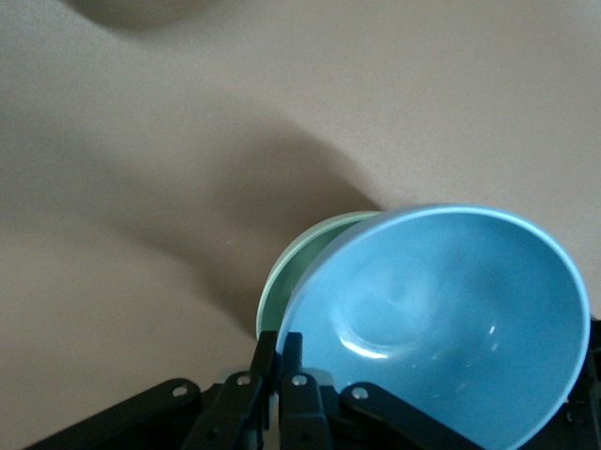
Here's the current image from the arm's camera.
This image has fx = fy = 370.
<question>Is it more than 0.41 m from the camera to point (268, 304)? Answer yes or no.</question>
<answer>No.</answer>
<question>What distance is there between point (230, 74) and the green bowl at (281, 296)? (in metres) A rough figure will do. Number only.</question>
<answer>0.13</answer>
<question>I'm trying to tell which is farther from the camera, the blue bowl at (451, 319) or point (170, 220).</question>
<answer>point (170, 220)</answer>
